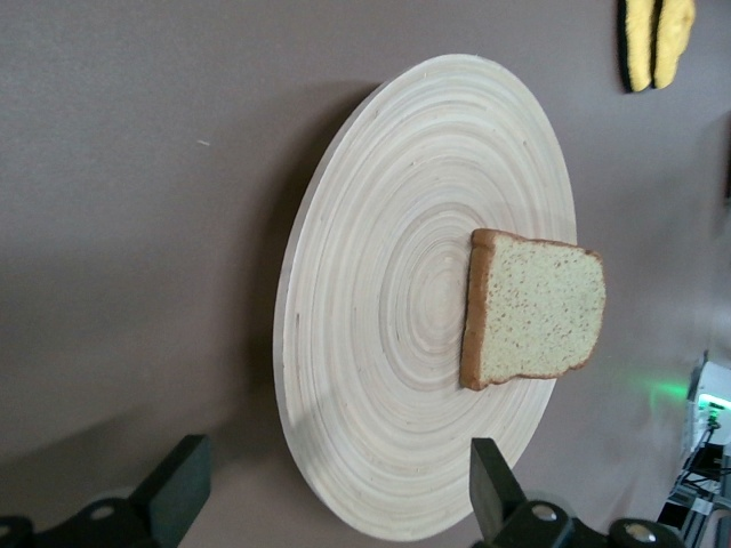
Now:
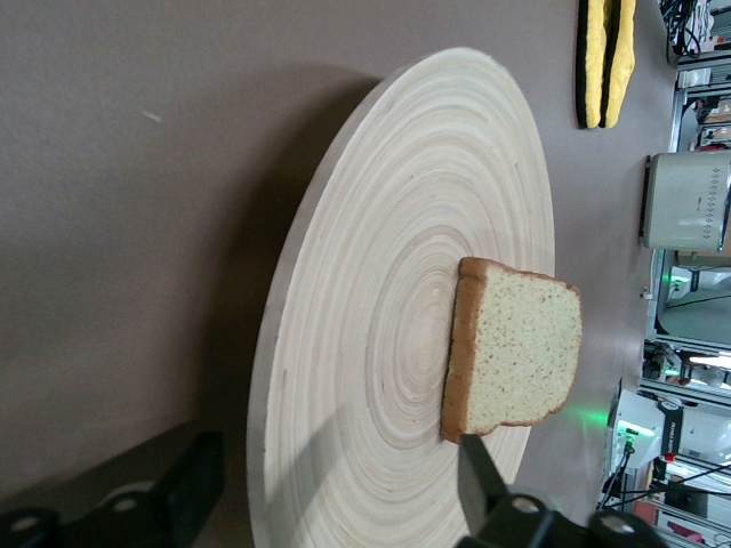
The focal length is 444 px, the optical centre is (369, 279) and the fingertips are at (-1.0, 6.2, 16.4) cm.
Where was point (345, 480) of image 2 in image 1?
[365, 409]
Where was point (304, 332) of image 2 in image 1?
[314, 290]
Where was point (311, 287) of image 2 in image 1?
[317, 256]
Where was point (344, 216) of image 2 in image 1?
[343, 202]
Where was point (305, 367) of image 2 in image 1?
[319, 316]
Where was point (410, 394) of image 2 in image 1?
[427, 346]
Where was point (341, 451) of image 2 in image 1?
[359, 385]
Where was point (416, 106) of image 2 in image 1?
[405, 109]
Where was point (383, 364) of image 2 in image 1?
[397, 319]
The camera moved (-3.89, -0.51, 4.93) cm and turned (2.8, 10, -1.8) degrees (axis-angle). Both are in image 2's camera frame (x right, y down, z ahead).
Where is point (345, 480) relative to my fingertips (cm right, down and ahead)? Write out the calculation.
Same point in image 1: (365, 409)
Lens distortion: small
With the camera's turn undone = (365, 409) rotated by (-2.8, -10, 1.8) degrees = (281, 434)
Disparity in x = 281 − 345 = -64 px
Pixels from centre = 281 − 369 = -88 px
Depth = (focal length × move right − pixels from centre × move ahead) ÷ disparity = (444 × (-3.89) − (-88) × 4.93) ÷ (-64) = (-1727.16 − (-433.84)) ÷ (-64) = -1293.32 ÷ (-64) = 20.2 cm
Right of the camera = (x − centre x) × depth ÷ focal length = (345 − 369) × 20.2 ÷ 444 = -1.1 cm
Down from the camera = (y − centre y) × depth ÷ focal length = (480 − 279) × 20.2 ÷ 444 = 9.1 cm
From the fingertips = (right, down, depth) − fingertips = (-1.1, 9.1, 20.2) − (-1.0, 6.2, 16.4) = (-0.1, 2.9, 3.8) cm
Between the fingers? no
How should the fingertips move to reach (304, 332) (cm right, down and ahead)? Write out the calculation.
Same point in image 1: (314, 290)
Lens distortion: small
With the camera's turn undone = (314, 290) rotated by (-2.8, -10, 1.8) degrees = (232, 310)
Disparity in x = 232 − 304 = -72 px
Pixels from centre = 232 − 369 = -137 px
Depth = (focal length × move right − pixels from centre × move ahead) ÷ disparity = (444 × (-3.89) − (-137) × 4.93) ÷ (-72) = (-1727.16 − (-675.41)) ÷ (-72) = -1051.75 ÷ (-72) = 14.6 cm
Right of the camera = (x − centre x) × depth ÷ focal length = (304 − 369) × 14.6 ÷ 444 = -2.1 cm
Down from the camera = (y − centre y) × depth ÷ focal length = (332 − 279) × 14.6 ÷ 444 = 1.7 cm
From the fingertips = (right, down, depth) − fingertips = (-2.1, 1.7, 14.6) − (-1.0, 6.2, 16.4) = (-1.1, -4.5, -1.8) cm
Between the fingers? no
